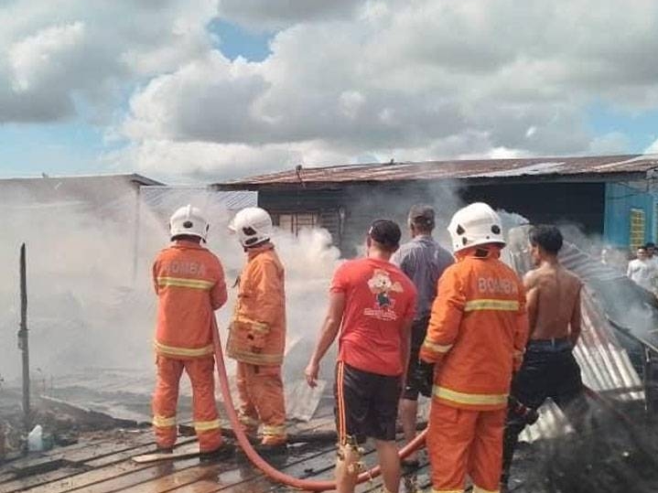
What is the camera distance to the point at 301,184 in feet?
55.9

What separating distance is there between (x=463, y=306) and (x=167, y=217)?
18.6m

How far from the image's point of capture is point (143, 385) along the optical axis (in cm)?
975

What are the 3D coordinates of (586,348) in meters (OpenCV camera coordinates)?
(2.51, 1.00, 7.34)

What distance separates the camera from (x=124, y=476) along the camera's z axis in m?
5.28

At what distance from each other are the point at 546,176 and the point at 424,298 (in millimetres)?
9796

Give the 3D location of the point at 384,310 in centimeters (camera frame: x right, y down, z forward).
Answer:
(32, 36, 428)

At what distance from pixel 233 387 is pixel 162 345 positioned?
133 inches

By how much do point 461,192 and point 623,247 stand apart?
12.8ft

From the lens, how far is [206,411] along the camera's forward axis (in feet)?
18.5

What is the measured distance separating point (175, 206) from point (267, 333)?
689 inches

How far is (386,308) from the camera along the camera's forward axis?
4.28 metres

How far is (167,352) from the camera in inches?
222

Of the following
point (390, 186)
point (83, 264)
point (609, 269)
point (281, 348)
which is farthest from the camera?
point (83, 264)

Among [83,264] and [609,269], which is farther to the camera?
[83,264]

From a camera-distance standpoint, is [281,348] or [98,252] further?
[98,252]

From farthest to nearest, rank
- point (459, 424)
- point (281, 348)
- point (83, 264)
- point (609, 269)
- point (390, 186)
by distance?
point (83, 264)
point (390, 186)
point (609, 269)
point (281, 348)
point (459, 424)

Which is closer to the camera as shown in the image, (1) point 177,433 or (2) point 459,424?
(2) point 459,424

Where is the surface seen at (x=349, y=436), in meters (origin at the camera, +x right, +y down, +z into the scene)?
(0.11, 1.06, 4.20)

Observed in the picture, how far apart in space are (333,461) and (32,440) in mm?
2398

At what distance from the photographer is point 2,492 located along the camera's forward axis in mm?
4902

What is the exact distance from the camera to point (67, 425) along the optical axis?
6.92 m

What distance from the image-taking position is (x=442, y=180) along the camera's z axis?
50.7 ft
